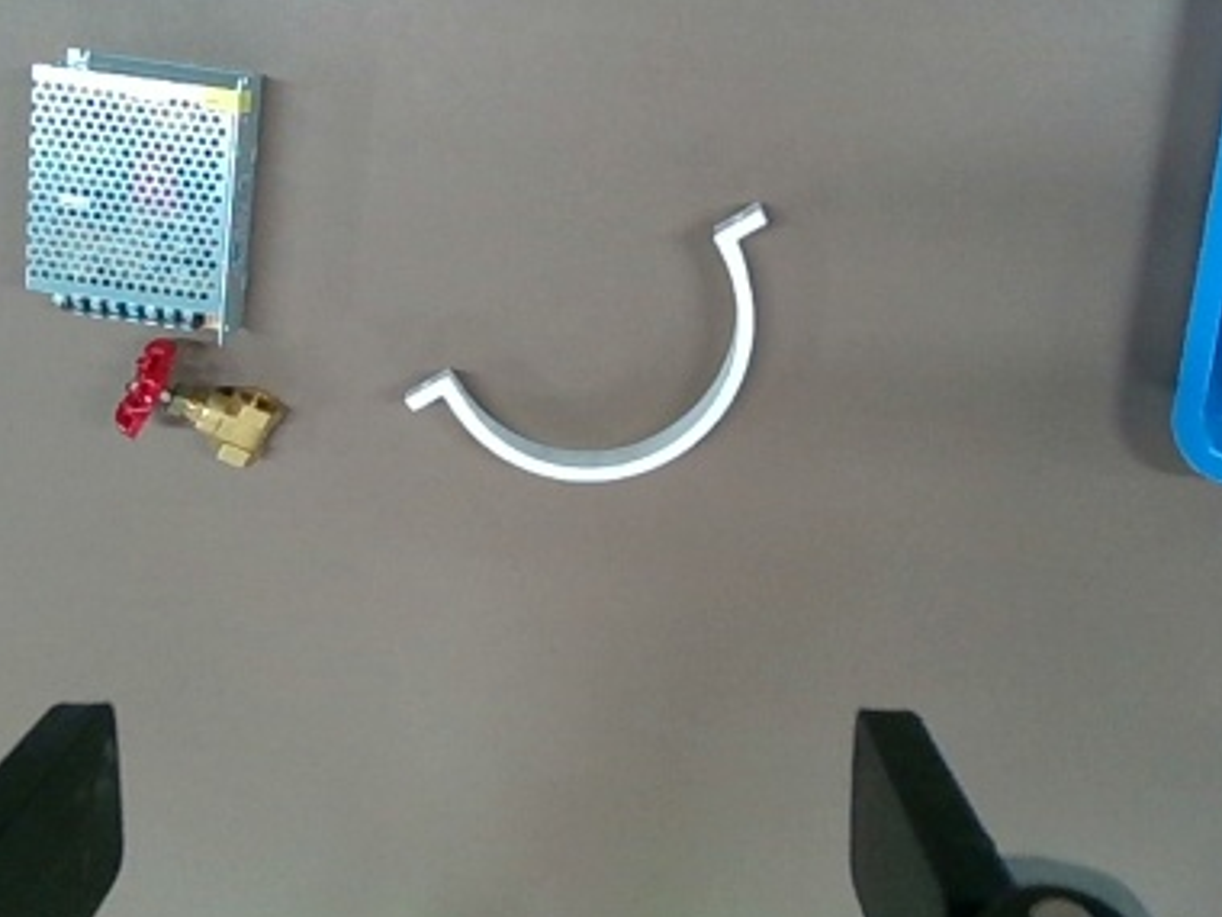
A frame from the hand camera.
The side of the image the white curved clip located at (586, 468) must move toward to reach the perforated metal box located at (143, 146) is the left.
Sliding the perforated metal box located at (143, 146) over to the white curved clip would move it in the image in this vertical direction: down.
